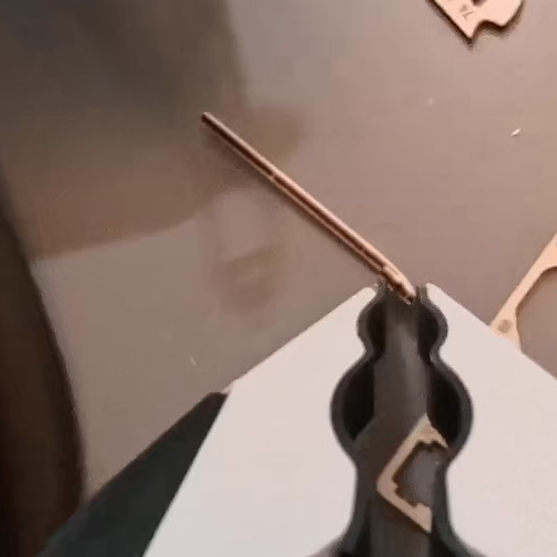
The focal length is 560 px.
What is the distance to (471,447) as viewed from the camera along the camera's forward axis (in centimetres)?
7.8

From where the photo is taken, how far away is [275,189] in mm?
176

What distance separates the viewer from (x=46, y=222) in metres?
0.207

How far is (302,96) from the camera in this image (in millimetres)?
175

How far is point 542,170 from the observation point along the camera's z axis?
5.70 inches

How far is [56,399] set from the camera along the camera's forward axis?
196 millimetres

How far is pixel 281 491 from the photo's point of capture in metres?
0.076

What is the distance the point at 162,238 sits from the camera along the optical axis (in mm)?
190
